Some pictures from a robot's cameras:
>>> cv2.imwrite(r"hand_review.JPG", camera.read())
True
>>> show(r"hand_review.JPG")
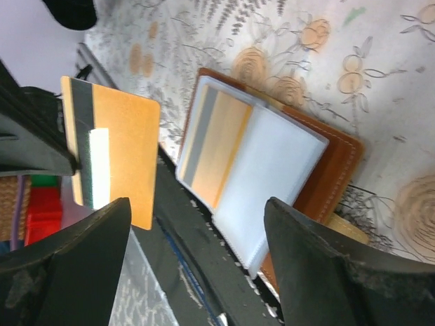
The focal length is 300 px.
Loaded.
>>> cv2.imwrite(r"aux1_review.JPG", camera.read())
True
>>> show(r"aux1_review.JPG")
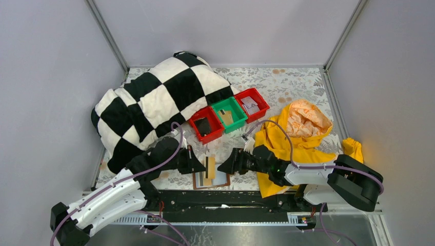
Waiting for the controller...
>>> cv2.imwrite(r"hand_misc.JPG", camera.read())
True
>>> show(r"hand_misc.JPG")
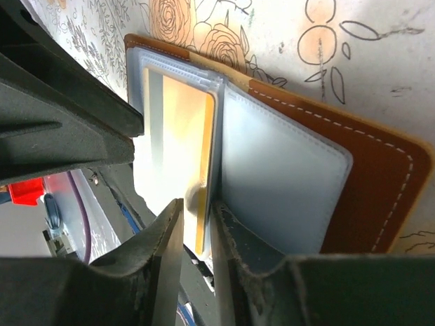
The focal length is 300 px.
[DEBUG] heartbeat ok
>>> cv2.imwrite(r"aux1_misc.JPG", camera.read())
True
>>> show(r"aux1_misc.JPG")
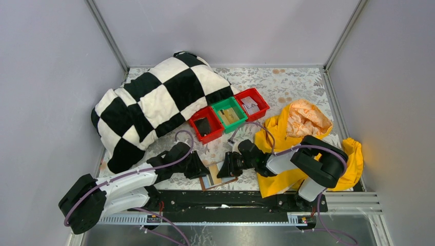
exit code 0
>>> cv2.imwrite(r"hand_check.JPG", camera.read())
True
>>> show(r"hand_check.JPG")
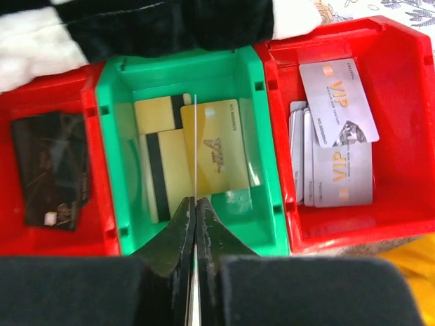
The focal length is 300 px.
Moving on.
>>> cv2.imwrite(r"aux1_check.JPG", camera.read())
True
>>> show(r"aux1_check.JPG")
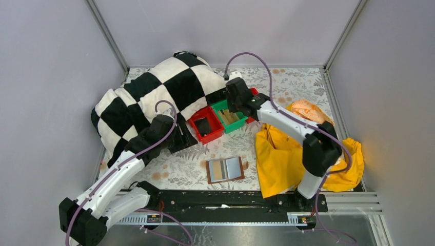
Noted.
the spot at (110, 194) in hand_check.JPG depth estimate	21 cm
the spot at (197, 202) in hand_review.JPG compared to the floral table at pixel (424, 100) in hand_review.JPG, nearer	the floral table at pixel (424, 100) in hand_review.JPG
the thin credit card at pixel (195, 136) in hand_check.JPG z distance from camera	29 cm
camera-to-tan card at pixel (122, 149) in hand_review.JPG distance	16 cm
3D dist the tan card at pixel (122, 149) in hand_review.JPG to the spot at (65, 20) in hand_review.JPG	38 cm
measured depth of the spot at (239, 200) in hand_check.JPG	29 cm
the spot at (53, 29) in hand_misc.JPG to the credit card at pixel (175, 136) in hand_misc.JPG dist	25 cm
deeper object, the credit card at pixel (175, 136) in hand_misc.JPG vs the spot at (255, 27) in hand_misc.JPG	the credit card at pixel (175, 136) in hand_misc.JPG
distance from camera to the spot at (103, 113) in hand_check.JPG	22 cm
